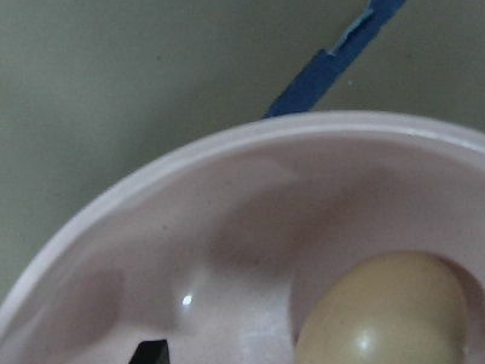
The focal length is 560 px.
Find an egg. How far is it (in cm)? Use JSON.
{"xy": [381, 346], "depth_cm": 14.9}
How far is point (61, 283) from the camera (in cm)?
14.2
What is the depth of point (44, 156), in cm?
16.9
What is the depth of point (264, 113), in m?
0.17
